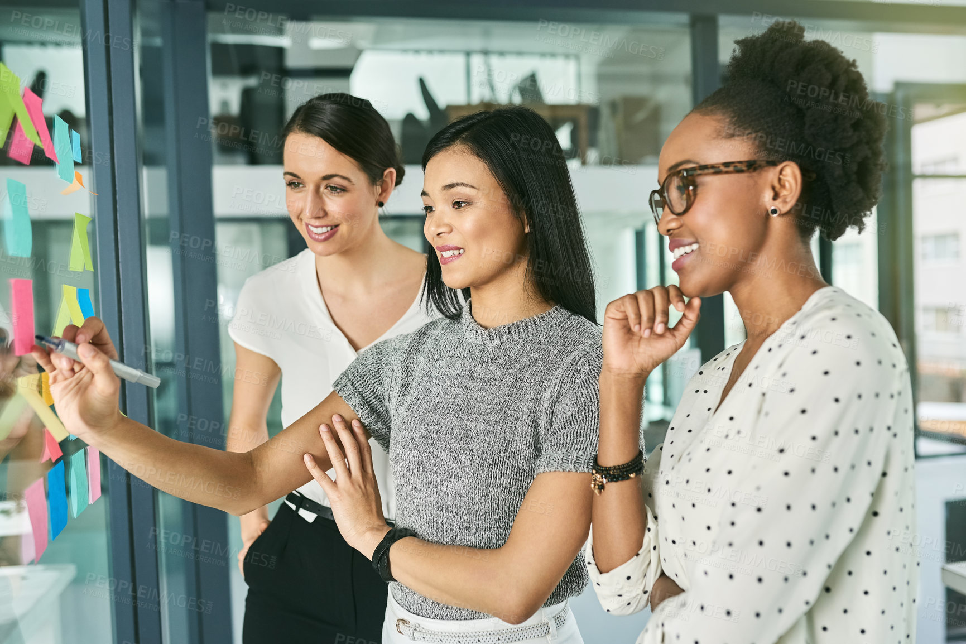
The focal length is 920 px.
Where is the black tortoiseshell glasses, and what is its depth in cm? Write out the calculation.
Location: (688, 186)
Opposite edges: (650, 203), (781, 161)
Size in pixels = sqrt((781 - 650)^2 + (203 - 161)^2) = 138 px
Real size: about 12.2 cm
Distance = focal length * real size / size in pixels = 920 * 12.2 / 138 = 81.3 cm
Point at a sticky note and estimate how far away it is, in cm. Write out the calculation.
Location: (37, 515)
Opposite edges: (35, 481), (39, 559)
Size in pixels = sqrt((39 - 35)^2 + (559 - 481)^2) = 78 px
Real size: about 7.1 cm
Distance = focal length * real size / size in pixels = 920 * 7.1 / 78 = 83.7 cm
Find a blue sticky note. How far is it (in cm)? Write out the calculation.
Location: (57, 499)
Opposite edges: (56, 538), (61, 459)
Size in pixels = sqrt((61 - 56)^2 + (538 - 459)^2) = 79 px
Real size: about 7.7 cm
Distance = focal length * real size / size in pixels = 920 * 7.7 / 79 = 89.7 cm
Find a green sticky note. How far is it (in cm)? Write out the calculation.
Location: (78, 483)
Opposite edges: (75, 518), (78, 450)
Size in pixels = sqrt((78 - 75)^2 + (518 - 450)^2) = 68 px
Real size: about 7.2 cm
Distance = focal length * real size / size in pixels = 920 * 7.2 / 68 = 97.4 cm
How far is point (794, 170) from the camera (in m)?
0.781
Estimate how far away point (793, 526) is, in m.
0.698
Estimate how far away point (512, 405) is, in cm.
89.1
